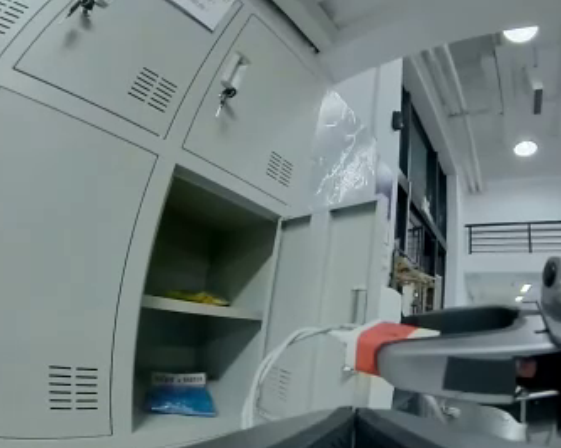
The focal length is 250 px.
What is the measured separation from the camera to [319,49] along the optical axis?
1.517 meters

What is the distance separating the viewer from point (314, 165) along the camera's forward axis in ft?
2.519

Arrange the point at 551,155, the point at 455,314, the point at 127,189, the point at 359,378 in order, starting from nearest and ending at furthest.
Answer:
1. the point at 455,314
2. the point at 359,378
3. the point at 127,189
4. the point at 551,155

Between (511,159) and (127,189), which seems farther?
(511,159)

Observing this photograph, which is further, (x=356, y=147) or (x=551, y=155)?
(x=551, y=155)

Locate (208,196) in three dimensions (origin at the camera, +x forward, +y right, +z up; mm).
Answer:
(534, -145, 57)

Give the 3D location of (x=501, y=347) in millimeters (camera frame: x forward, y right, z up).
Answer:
(78, 99, -54)

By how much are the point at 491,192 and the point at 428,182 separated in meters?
2.343

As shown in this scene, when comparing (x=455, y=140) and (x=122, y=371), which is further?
(x=455, y=140)

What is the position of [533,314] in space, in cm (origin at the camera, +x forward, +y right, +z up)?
(9.6, 14.7, -4.7)

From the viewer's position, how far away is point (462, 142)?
449.3 cm

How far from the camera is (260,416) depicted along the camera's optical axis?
0.434 m

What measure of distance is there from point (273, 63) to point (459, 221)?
556.0cm

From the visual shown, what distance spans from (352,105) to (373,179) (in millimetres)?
1018

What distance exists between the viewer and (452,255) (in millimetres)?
4415

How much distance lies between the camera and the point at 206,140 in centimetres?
47.9

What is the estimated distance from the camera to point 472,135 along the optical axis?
168.00 inches

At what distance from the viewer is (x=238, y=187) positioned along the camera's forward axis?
513 mm

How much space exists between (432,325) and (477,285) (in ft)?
20.344

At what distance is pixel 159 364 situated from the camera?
69.8cm

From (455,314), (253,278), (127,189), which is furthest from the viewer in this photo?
(253,278)

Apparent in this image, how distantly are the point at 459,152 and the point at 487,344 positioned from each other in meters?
6.172

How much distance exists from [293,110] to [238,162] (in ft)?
0.780
